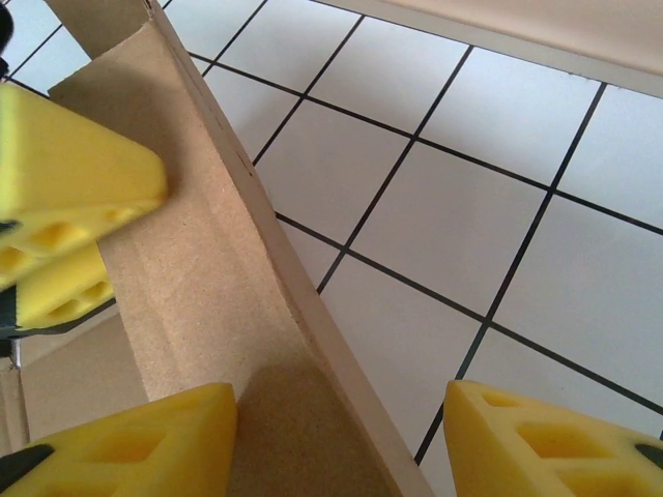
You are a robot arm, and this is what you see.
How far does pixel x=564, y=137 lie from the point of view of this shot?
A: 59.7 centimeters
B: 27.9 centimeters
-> B
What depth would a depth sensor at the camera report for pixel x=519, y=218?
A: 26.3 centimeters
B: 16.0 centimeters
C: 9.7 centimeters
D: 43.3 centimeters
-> A
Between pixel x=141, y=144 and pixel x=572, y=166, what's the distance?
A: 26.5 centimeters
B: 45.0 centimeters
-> A
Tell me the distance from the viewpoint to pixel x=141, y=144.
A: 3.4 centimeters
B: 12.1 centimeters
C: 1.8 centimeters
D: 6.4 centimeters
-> B
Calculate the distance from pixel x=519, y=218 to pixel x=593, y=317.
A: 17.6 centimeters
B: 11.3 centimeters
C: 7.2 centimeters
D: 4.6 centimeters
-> C
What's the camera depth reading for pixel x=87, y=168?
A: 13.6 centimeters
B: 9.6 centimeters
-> B
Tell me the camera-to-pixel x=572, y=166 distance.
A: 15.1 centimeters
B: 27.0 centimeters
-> B
